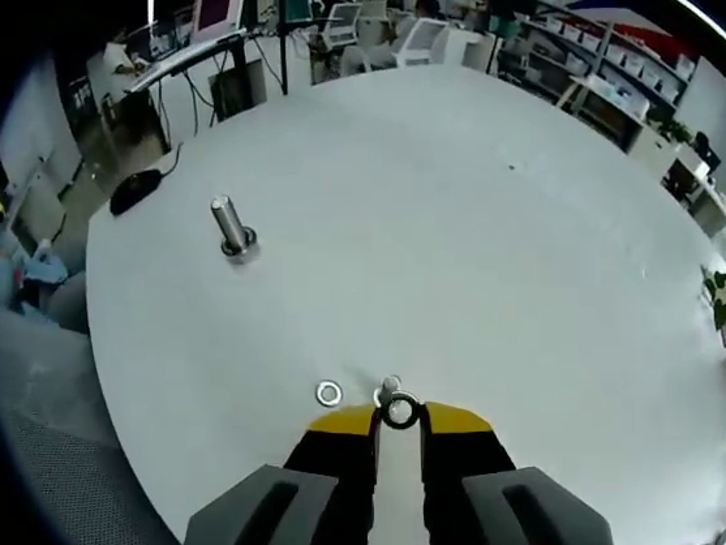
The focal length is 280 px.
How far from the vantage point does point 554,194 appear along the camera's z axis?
0.317 metres

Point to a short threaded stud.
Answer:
[389,390]

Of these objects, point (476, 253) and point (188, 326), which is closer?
point (188, 326)

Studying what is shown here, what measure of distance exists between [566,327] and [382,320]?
0.176 m

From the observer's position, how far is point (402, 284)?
0.234 metres

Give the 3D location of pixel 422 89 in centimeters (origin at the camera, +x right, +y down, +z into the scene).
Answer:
(12.7, -43.0, 52.8)

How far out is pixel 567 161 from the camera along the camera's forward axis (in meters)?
0.384

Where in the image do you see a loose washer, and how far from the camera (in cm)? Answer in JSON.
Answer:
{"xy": [329, 391], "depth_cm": 18.4}

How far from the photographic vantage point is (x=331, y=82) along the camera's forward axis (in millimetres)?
550

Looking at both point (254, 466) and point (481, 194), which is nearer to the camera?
point (254, 466)

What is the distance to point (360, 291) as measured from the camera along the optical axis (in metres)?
0.230

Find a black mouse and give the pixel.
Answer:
(134, 191)

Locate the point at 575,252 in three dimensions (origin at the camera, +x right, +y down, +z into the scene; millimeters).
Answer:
(251, -27, 256)

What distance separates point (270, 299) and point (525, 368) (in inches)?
8.79

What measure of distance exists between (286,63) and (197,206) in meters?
1.817

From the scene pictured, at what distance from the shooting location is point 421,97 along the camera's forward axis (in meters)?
0.493

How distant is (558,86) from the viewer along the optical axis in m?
2.983

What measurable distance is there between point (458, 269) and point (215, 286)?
0.749ft

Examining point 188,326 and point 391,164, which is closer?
point 188,326

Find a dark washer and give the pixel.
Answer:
(402, 412)

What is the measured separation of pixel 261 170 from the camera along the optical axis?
335mm
